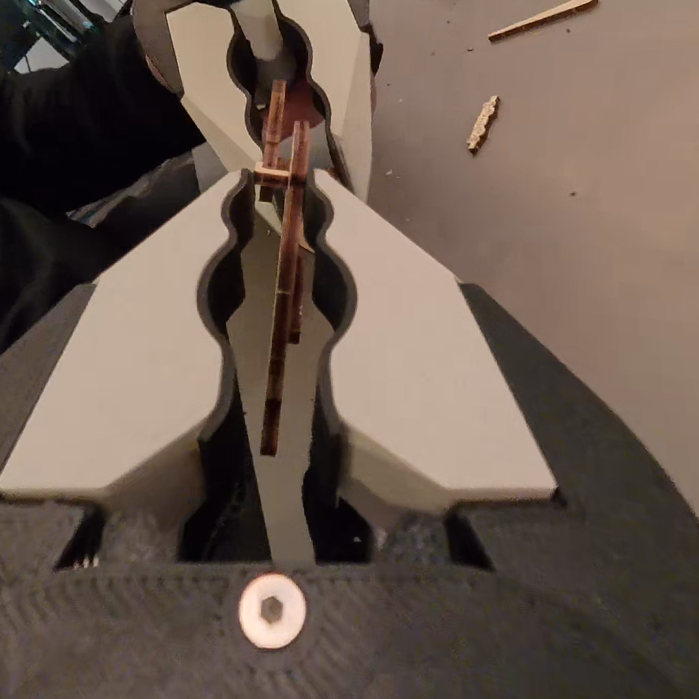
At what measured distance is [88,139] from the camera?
0.347m

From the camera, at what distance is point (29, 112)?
0.352 metres

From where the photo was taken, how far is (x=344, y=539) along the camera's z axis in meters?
0.201

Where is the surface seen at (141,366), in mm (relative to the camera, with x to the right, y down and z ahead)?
(-30, 2, 78)

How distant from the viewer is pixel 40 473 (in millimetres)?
65

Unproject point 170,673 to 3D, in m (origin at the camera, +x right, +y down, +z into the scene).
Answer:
(-0.015, 0.026, 0.051)

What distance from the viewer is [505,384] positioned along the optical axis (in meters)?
0.083

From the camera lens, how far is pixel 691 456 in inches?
6.07

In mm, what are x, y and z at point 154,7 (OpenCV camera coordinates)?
(-77, -136, 188)

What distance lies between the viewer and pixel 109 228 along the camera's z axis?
17.21 inches

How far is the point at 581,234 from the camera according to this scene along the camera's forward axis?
0.197 metres

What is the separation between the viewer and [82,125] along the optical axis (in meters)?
0.341
